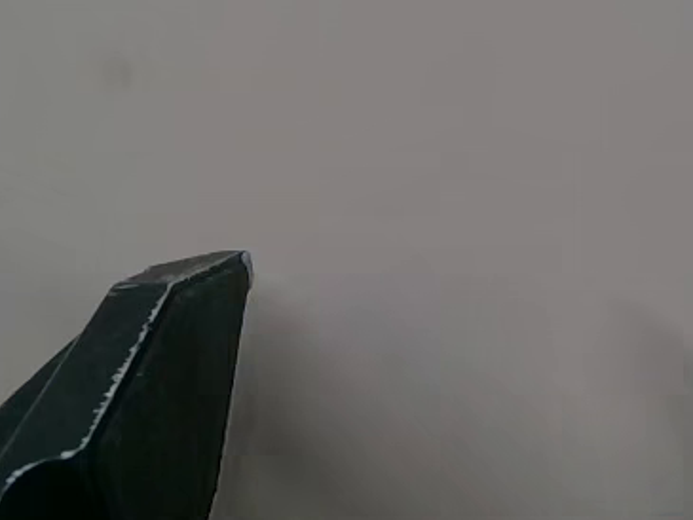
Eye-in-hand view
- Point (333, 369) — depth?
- 11.0 centimeters.
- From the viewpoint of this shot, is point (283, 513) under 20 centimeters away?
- Yes.
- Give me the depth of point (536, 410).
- 11.0 centimeters.
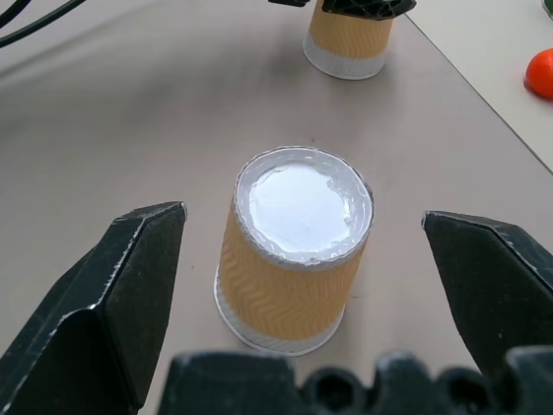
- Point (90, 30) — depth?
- 31.1 centimeters.
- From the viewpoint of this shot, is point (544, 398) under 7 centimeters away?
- Yes.
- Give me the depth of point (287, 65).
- 32.1 centimeters.
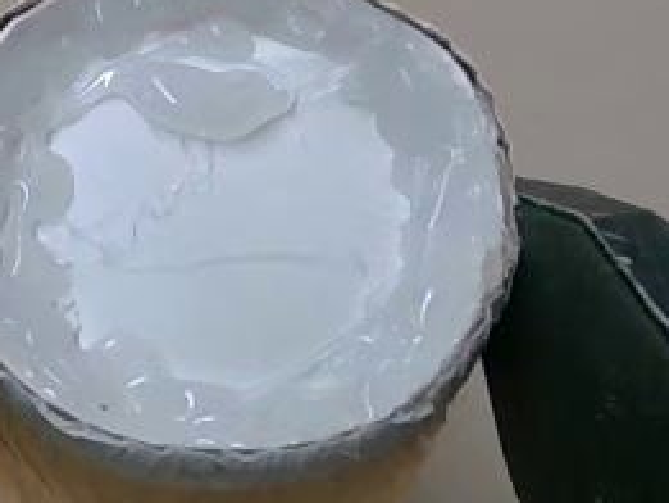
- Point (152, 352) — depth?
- 8.0 centimeters.
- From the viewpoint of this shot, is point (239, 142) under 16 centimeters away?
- Yes.
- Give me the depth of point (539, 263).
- 9.3 centimeters.
